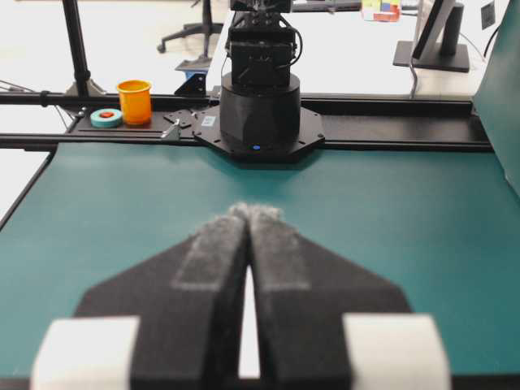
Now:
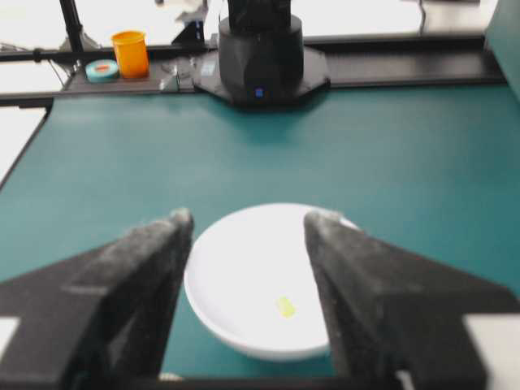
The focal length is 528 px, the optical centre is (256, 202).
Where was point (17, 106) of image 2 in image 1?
[22, 149]
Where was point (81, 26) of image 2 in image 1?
[88, 72]
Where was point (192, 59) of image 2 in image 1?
[194, 110]
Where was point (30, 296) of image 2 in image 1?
on the gripper
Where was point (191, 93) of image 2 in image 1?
[191, 143]
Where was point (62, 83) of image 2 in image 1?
[67, 126]
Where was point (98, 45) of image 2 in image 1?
[104, 91]
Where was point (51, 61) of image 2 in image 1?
[57, 106]
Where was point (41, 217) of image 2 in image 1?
[40, 258]
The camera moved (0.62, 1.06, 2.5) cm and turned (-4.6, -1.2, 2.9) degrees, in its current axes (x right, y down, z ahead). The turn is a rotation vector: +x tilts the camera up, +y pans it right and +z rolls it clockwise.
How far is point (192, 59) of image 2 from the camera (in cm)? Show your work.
Match in image 1: (194, 110)
Lens distortion: small
Corrected for the turn = (194, 110) rotated by (4.6, 1.2, -2.9) degrees = (198, 69)
Shift in y = 69 − 59 = 10 px
Pixels from centre = 69 − 202 = -133 px
Depth = (focal length × move down − pixels from centre × move ahead) ÷ shift = (528 × 1.06 − (-133) × 2.5) ÷ 10 = (559.68 − (-332.5)) ÷ 10 = 892.18 ÷ 10 = 89.2 cm
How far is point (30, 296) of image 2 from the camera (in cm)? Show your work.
Match in image 1: it moves with the camera, so can't triangulate
Depth ≈ 8.6 cm
